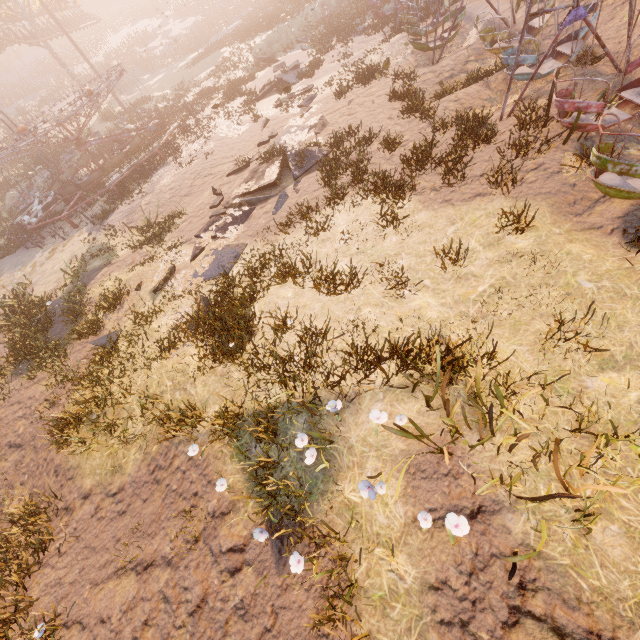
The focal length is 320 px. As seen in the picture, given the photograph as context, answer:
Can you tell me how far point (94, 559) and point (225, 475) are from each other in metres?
2.93

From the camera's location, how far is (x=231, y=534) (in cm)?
479

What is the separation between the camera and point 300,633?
3.86m

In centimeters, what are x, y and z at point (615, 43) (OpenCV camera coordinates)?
(877, -821, 950)

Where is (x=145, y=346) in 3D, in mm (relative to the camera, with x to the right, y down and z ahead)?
(-4605, 699, 8445)

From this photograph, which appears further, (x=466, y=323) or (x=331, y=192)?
(x=331, y=192)

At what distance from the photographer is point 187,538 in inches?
201

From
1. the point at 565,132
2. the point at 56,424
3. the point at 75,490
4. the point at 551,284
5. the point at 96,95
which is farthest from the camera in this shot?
the point at 96,95

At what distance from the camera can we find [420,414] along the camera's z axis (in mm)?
4582

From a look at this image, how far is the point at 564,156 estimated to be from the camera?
7.20 m

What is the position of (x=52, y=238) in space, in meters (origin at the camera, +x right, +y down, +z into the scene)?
(-15.52, -4.73, 18.56)

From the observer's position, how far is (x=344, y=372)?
18.2ft

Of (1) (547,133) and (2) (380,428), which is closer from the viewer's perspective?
(2) (380,428)

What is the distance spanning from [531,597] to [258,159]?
1484 cm

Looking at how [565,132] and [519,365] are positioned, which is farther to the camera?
[565,132]

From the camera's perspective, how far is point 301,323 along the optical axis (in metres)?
6.87

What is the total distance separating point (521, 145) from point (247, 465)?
9.08m

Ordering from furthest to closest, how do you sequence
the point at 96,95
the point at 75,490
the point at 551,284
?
1. the point at 96,95
2. the point at 75,490
3. the point at 551,284

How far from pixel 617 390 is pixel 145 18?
76.4 metres

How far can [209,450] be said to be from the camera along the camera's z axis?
5.75 meters

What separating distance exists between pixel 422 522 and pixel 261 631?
2.59 meters

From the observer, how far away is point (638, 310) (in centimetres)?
470

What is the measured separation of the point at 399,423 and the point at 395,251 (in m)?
4.33
